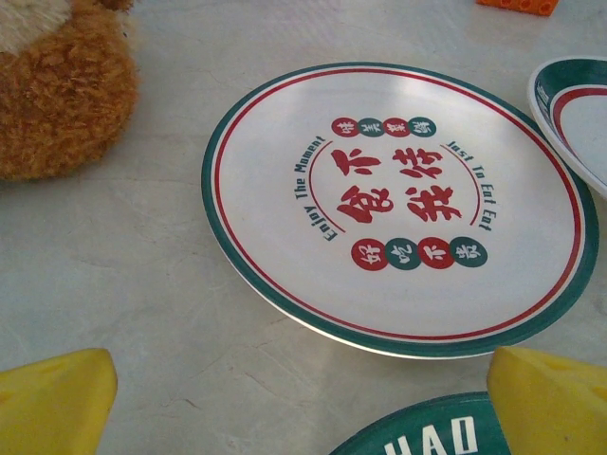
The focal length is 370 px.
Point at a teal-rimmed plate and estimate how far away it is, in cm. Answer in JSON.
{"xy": [399, 203], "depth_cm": 18.3}
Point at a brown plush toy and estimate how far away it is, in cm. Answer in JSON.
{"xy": [56, 85], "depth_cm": 15.2}
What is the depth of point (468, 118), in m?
0.216
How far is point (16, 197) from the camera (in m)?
0.180
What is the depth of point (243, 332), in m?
0.145
